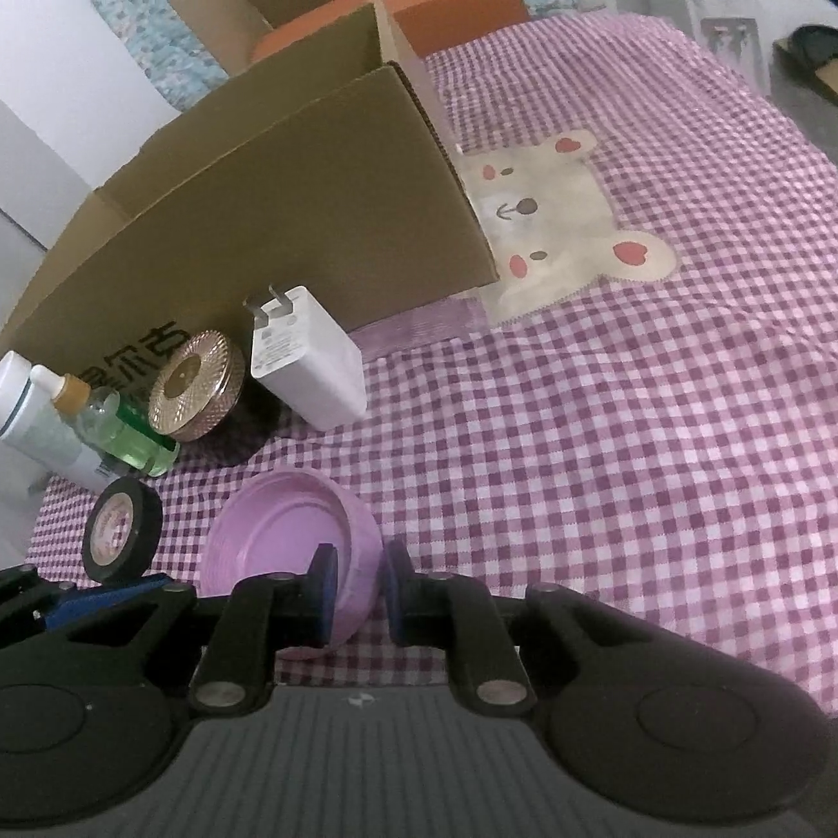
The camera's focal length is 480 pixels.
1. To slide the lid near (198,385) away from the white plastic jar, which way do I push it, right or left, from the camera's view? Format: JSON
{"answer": "right"}
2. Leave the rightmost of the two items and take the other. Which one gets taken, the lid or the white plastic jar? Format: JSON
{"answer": "the white plastic jar"}
